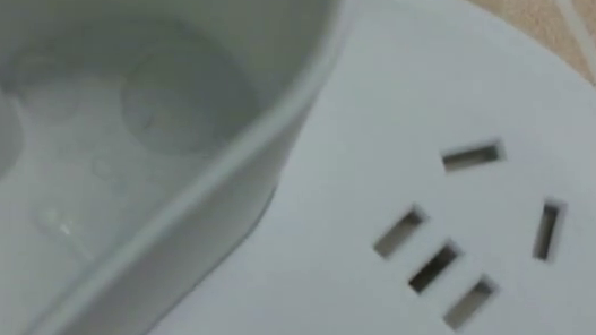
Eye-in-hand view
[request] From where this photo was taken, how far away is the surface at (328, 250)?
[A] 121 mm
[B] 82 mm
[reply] [A]
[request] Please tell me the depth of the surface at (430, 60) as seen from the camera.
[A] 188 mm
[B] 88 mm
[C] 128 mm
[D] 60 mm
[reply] [C]
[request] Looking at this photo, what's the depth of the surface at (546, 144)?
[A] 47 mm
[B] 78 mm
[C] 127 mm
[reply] [C]
